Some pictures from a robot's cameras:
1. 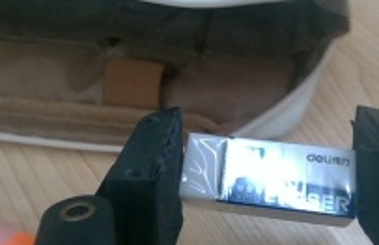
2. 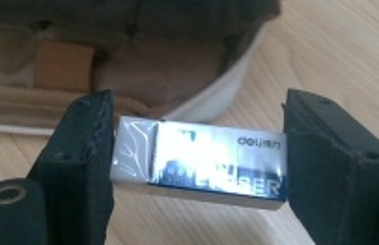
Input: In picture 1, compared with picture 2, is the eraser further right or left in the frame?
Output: right
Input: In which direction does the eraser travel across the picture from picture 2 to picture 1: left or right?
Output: right
